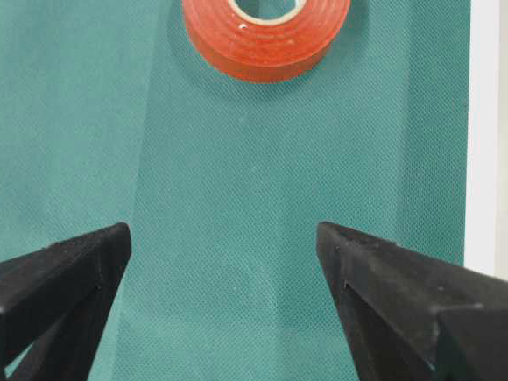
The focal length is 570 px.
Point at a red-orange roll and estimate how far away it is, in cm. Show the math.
Location: (250, 48)
Edge pixels: (192, 41), (332, 41)
Size in pixels = 332 − 192 = 140 px
Physical size ≈ 6.1 cm
Depth = focal length × physical size ÷ size in pixels = 570 × 6.1 ÷ 140 = 24.8 cm
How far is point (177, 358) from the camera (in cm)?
24.1
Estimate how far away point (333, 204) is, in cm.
25.2
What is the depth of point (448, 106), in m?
0.260
